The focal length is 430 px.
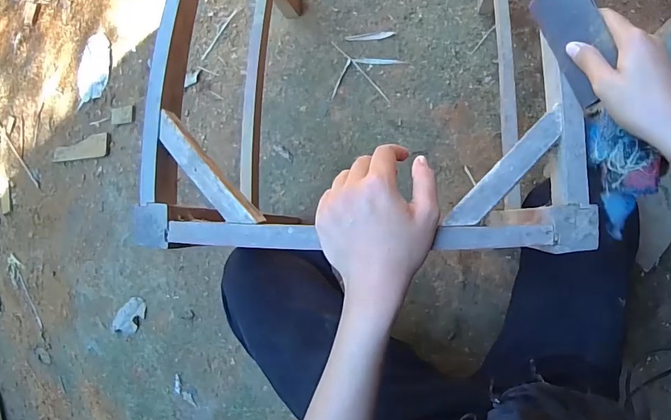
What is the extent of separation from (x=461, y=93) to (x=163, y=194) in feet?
1.838

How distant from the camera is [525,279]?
0.475 m

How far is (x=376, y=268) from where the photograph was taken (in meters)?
0.294

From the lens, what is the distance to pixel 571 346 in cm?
41.6

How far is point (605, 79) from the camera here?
0.234m

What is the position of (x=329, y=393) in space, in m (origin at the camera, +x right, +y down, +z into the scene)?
(-0.013, 0.145, 0.319)

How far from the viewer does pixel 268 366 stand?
0.527 m

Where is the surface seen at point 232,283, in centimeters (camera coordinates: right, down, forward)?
(-14.4, 10.1, 57.3)

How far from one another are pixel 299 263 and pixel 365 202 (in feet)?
0.893

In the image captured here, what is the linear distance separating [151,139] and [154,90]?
4.5 centimetres

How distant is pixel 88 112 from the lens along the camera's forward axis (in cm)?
89.3

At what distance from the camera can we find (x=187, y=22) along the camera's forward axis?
385 millimetres

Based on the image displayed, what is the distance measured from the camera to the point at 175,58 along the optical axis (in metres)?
0.372

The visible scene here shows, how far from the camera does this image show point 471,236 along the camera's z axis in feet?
1.026

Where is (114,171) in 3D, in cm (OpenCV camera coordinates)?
(-50.3, -6.1, 86.6)
